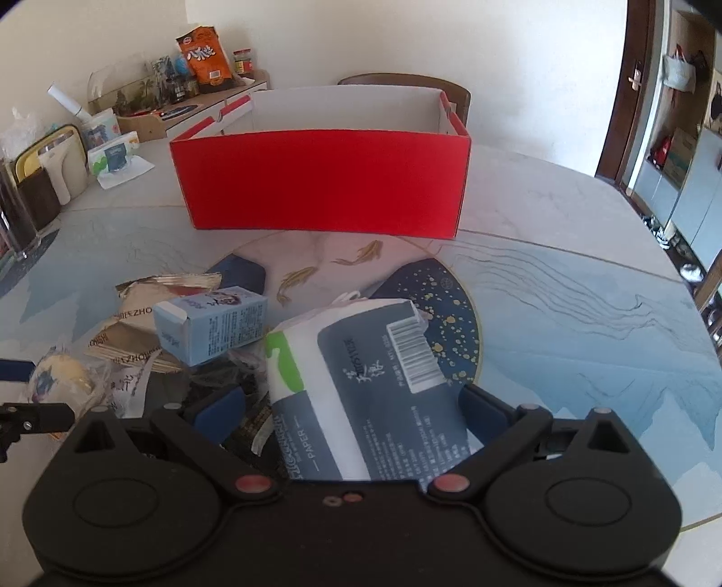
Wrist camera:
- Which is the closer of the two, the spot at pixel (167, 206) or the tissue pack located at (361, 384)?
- It's the tissue pack located at (361, 384).
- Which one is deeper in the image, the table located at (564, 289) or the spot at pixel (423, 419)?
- Looks like the table located at (564, 289).
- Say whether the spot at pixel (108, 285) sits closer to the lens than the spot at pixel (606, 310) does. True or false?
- False
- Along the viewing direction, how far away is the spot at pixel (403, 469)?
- About 127 mm from the camera.
